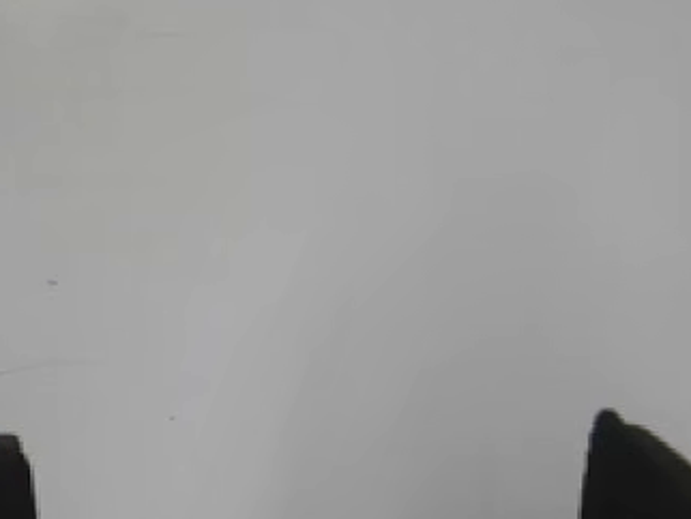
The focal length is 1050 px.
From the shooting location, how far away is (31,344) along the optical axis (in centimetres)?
38.6

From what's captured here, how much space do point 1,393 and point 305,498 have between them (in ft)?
0.379

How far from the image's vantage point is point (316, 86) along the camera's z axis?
0.477 m

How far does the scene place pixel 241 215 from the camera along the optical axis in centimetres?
42.9

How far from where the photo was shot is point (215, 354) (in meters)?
0.387

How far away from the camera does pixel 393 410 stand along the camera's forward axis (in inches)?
14.85

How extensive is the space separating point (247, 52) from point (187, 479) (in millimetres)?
216

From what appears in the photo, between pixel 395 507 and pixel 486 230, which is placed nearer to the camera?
pixel 395 507

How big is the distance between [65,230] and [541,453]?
0.668 ft

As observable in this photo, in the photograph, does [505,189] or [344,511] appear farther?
[505,189]

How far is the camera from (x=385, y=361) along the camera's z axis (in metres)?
0.390

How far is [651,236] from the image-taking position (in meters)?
0.434

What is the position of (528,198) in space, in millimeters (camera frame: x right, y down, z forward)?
(77, -26, 443)

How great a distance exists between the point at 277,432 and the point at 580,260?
0.143 meters

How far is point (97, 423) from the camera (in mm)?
368

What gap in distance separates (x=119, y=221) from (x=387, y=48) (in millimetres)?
157

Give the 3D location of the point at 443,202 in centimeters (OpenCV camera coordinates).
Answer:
(4.1, -2.4, 43.9)

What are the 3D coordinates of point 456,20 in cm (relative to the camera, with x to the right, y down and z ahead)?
(5.3, -11.5, 51.0)

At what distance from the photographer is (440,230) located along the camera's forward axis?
43.0 cm

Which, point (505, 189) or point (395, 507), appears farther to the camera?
point (505, 189)

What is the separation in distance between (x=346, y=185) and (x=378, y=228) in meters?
0.026
